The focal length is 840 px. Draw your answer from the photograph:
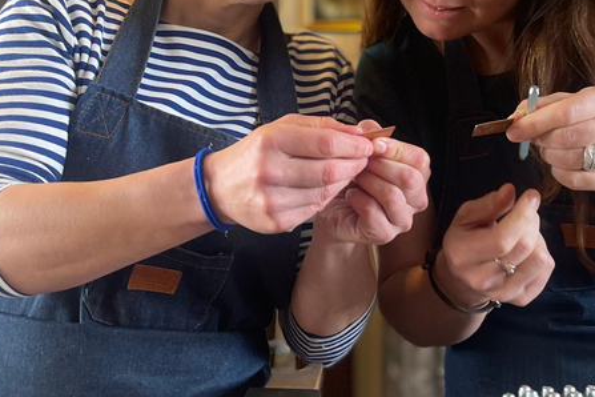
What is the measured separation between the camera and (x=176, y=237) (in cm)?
94

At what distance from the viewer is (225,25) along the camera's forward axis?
1.27 meters

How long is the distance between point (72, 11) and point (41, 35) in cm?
7

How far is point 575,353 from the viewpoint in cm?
122

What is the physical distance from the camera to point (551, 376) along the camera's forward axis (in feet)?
4.03

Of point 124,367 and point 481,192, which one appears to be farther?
point 481,192

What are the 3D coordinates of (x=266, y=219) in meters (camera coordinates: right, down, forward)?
(-0.03, 0.02, 0.88)

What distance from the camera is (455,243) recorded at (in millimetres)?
1109

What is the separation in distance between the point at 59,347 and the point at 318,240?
365mm

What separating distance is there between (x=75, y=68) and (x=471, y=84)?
0.59 metres

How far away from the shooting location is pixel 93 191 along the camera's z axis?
95 centimetres

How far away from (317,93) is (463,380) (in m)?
0.51

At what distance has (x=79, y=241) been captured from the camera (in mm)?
943

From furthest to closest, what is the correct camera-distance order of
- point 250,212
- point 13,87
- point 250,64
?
1. point 250,64
2. point 13,87
3. point 250,212

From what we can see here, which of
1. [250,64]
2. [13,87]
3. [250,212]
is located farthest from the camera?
[250,64]

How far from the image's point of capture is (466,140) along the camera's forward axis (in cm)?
130

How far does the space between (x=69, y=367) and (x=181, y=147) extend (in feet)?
1.06

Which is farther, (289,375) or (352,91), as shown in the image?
(352,91)

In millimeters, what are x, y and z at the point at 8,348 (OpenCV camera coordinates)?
(-380, 197, 1143)

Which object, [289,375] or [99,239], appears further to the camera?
[289,375]

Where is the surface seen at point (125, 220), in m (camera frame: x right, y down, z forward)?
(-0.19, 0.02, 0.93)

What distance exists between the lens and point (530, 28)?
123 cm

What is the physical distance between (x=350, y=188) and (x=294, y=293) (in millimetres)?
248
